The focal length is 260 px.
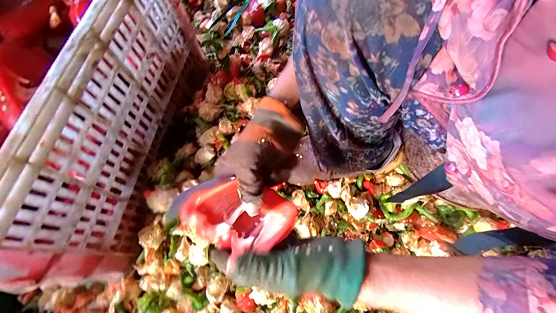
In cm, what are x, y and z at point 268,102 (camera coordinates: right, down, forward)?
(-1.2, -6.6, 32.2)

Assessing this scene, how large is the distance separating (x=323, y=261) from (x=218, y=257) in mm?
121

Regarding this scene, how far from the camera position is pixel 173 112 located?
0.470 m

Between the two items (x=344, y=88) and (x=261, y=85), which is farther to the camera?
(x=261, y=85)

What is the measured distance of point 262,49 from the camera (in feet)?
1.804

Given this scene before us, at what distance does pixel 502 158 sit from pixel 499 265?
0.121 m

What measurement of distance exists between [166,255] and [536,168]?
464 mm

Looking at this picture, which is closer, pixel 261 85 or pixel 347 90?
pixel 347 90

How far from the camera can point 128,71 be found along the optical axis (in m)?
0.352

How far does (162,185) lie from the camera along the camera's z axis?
1.336 feet

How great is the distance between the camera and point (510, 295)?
19.1 cm

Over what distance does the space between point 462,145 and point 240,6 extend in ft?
1.695

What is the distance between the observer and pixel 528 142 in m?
0.138

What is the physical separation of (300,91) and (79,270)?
0.347 m

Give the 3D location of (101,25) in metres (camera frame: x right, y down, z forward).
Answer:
(-0.184, -0.136, 0.275)

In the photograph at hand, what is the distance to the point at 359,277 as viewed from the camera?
0.230 m

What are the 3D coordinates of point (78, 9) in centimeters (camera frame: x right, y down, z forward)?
(-24.8, -18.2, 32.8)

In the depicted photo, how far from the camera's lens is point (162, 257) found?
0.438m

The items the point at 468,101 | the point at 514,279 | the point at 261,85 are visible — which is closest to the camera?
the point at 468,101

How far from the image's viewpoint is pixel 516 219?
0.202 metres

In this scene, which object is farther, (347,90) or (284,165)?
(284,165)

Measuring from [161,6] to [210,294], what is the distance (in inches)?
17.32

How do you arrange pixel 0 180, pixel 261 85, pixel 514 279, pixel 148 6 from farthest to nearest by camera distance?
pixel 261 85 → pixel 148 6 → pixel 0 180 → pixel 514 279
